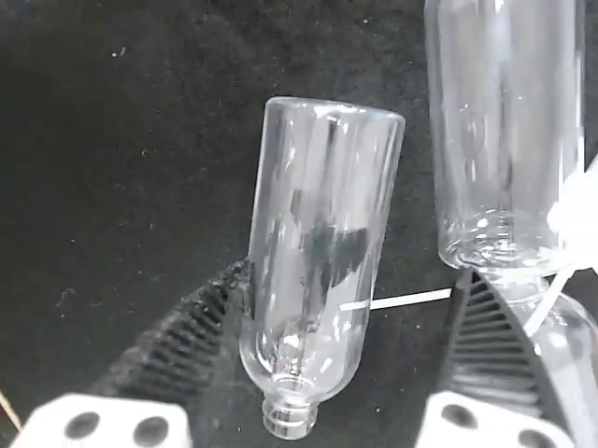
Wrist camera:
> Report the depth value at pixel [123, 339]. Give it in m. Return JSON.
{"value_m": 0.165}
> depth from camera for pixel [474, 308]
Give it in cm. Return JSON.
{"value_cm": 11.6}
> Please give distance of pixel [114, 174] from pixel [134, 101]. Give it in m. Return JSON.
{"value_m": 0.026}
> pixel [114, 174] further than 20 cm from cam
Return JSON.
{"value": false}
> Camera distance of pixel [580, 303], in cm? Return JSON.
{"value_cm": 17.1}
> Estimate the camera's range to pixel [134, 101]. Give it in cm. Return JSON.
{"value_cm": 14.6}
